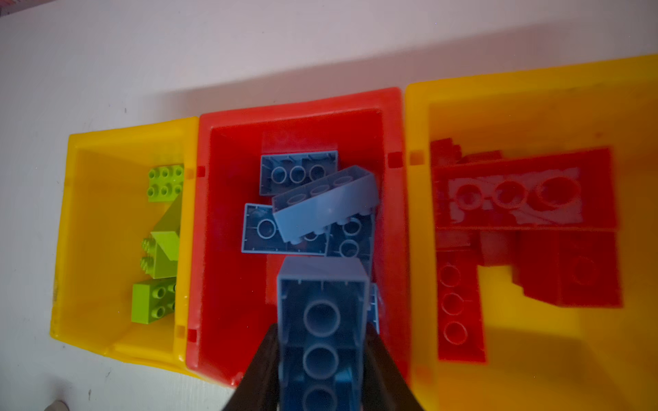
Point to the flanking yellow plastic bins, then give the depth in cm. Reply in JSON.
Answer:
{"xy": [99, 213], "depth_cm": 18.9}

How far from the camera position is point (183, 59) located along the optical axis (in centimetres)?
25.7

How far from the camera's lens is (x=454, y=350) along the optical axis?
14.1 centimetres

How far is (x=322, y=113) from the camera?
0.403 ft

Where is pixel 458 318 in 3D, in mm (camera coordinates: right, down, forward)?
(88, 66, 143)

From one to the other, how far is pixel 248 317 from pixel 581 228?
0.193m

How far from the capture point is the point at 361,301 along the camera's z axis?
0.246 ft

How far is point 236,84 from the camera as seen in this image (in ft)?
0.770

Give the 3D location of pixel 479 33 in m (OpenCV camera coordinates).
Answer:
(0.126, -0.124, 0.178)

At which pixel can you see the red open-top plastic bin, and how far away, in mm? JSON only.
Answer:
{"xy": [228, 249], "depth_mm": 155}

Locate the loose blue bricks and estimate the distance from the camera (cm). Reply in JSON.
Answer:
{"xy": [320, 210], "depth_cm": 13.8}

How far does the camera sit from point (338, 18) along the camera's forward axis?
21.1 cm

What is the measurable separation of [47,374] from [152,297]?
0.227 metres

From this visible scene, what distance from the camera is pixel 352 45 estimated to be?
20.5 cm

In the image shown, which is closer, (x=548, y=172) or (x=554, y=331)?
(x=548, y=172)

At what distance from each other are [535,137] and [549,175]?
52mm

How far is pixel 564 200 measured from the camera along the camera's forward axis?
3.85 inches

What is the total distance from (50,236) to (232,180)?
1.051 ft

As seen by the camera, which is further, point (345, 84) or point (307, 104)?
point (345, 84)

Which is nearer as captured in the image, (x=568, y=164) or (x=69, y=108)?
(x=568, y=164)
